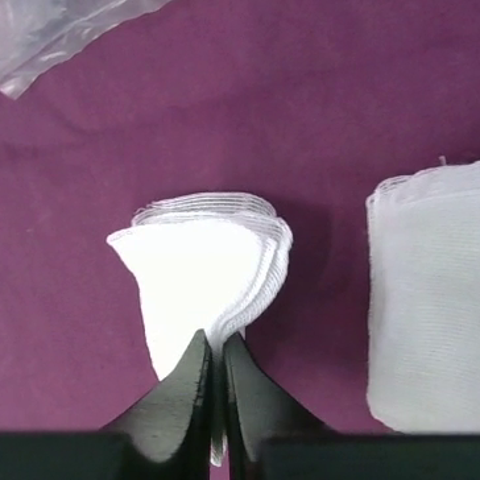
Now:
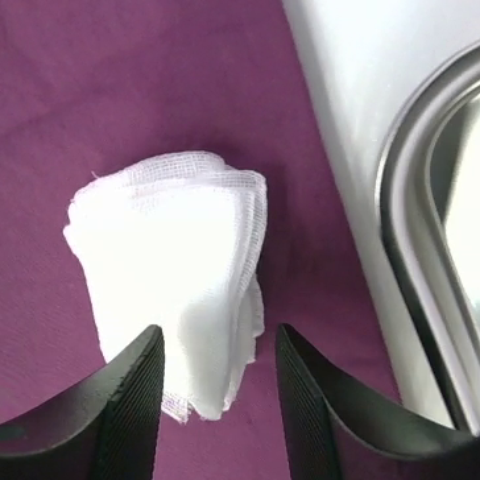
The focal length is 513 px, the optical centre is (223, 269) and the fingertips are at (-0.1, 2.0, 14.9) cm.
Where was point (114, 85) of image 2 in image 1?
[476, 36]
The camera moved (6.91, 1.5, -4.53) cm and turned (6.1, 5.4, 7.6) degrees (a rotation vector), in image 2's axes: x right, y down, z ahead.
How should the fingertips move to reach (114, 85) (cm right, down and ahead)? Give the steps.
Same point in image 1: (476, 36)
Lens distortion: small
With the camera's turn undone = (476, 36) rotated by (-6.1, -5.4, -7.6) degrees = (383, 81)
Disparity in x = 383 - 114 = 269 px
Pixels from centre = 383 - 223 = 160 px
Depth = (focal length · move right - pixels from centre · move ahead) / disparity = (513 · 6.91 - 160 · (-4.53)) / 269 = (3544.83 - (-724.8)) / 269 = 4269.63 / 269 = 15.9 cm
Right of the camera = (x - centre x) · depth / focal length = (114 - 223) · 15.9 / 513 = -3.4 cm
Down from the camera = (y - centre y) · depth / focal length = (85 - 269) · 15.9 / 513 = -5.7 cm
From the fingertips = (right, down, depth) - fingertips = (-3.4, -5.7, 15.9) - (-0.1, 2.0, 14.9) = (-3.3, -7.7, 1.0) cm
Between the fingers? no
